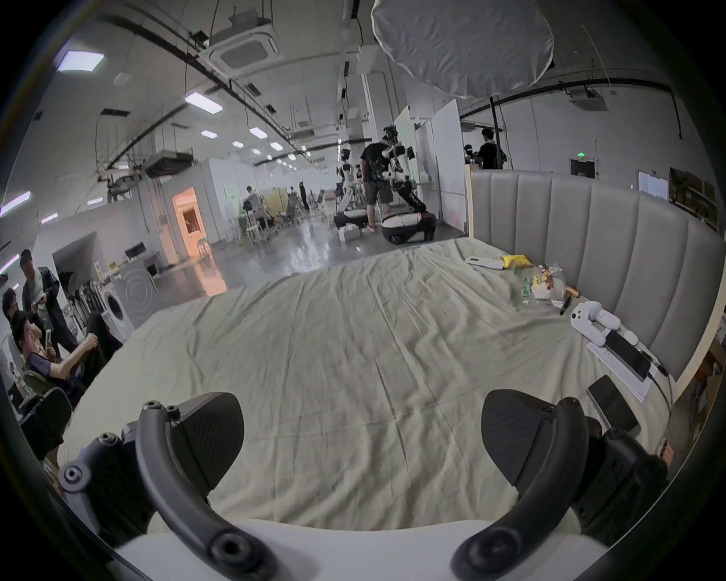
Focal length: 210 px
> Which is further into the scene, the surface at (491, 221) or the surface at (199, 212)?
The surface at (199, 212).
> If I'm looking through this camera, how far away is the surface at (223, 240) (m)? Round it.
5.8 metres.
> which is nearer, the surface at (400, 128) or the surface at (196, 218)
The surface at (400, 128).
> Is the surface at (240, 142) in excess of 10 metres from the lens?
No.
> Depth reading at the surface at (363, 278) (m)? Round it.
0.8 metres.
